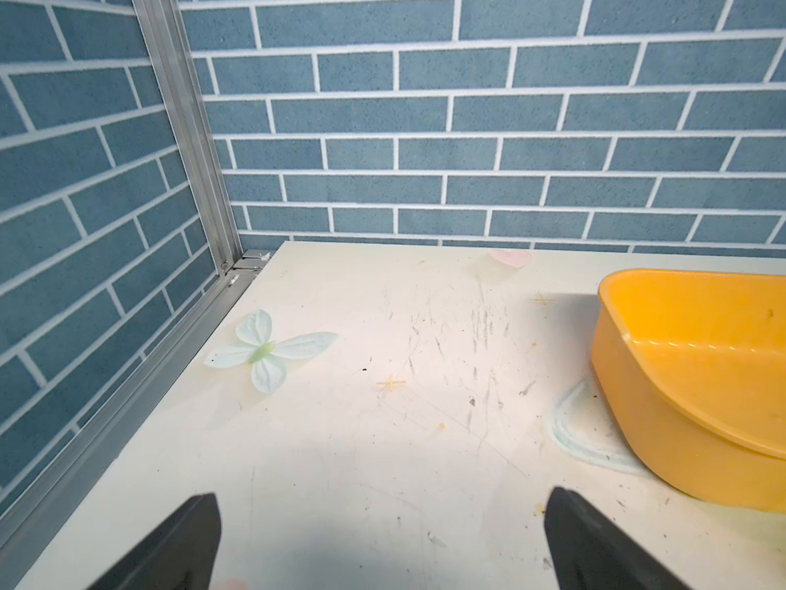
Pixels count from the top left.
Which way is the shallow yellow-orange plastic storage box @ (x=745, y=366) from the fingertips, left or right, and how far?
right by 30.2 centimeters

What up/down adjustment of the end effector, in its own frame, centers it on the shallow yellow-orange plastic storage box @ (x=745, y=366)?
down by 9.0 centimeters

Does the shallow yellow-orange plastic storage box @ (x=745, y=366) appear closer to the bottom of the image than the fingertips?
no

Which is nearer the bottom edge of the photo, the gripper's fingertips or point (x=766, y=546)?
point (x=766, y=546)

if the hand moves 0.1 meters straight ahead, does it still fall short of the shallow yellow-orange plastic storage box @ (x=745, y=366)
yes

